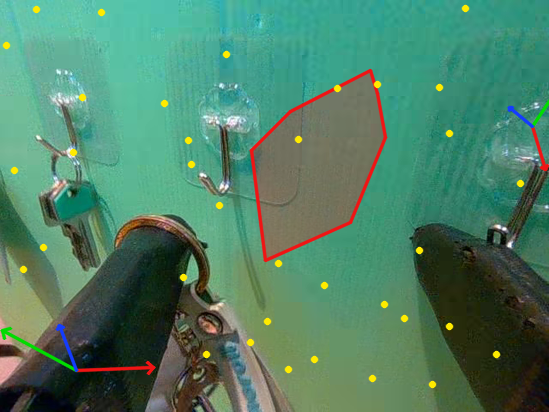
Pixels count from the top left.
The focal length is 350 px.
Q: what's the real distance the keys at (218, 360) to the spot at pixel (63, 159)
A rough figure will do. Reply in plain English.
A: About 0.15 metres apart.
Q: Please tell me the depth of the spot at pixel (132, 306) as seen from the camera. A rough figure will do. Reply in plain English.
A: Close to 0.06 metres.
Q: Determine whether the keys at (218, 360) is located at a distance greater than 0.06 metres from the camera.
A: Yes
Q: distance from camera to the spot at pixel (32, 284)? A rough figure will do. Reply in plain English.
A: Roughly 0.28 metres from the viewpoint.
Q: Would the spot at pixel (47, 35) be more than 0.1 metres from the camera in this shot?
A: Yes
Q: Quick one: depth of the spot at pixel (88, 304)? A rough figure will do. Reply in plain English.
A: Around 0.06 metres.
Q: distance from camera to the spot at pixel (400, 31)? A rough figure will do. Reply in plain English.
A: Somewhere near 0.09 metres.
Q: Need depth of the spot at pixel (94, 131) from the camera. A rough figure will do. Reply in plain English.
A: Looks like 0.16 metres.
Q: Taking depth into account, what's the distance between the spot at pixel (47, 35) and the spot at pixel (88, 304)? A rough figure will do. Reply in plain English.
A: Around 0.15 metres, point to point.
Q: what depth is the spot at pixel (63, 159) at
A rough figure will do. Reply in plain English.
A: 0.19 metres.
